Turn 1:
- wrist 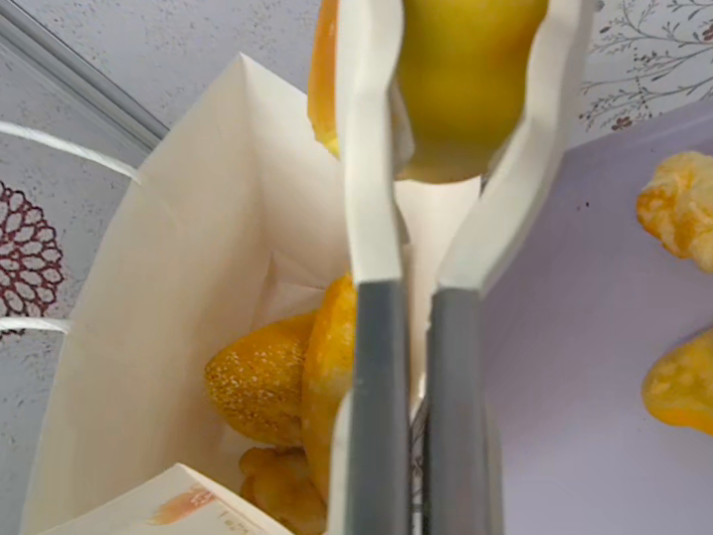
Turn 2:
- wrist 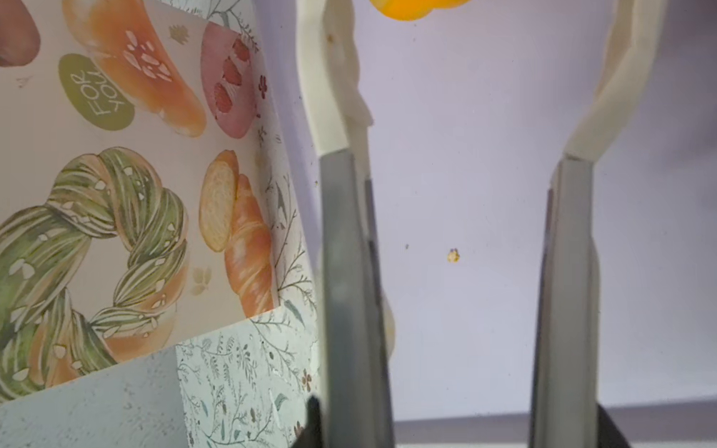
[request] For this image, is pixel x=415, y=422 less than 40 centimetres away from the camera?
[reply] yes
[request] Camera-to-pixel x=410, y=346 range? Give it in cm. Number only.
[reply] 25.9
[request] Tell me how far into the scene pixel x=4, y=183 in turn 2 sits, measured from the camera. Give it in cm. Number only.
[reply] 21.8
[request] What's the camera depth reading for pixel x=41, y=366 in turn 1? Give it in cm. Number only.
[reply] 78.7
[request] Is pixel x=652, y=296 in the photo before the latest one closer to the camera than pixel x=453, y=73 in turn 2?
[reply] no
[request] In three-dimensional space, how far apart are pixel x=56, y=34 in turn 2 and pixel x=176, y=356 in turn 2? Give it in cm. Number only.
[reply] 58.7
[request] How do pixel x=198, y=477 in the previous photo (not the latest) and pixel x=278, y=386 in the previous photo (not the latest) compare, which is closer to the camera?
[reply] pixel x=198, y=477 in the previous photo (not the latest)
